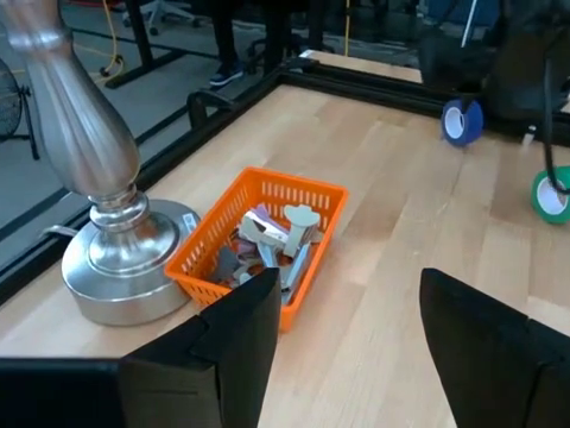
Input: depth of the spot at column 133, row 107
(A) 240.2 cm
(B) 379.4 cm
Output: (A) 240.2 cm
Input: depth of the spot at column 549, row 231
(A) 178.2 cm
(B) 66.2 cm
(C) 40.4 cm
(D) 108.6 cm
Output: (C) 40.4 cm
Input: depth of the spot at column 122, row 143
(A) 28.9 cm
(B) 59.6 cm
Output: (A) 28.9 cm
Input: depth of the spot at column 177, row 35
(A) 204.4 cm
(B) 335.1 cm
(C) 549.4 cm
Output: (B) 335.1 cm
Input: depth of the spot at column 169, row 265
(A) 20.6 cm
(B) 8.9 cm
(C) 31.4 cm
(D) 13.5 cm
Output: (C) 31.4 cm
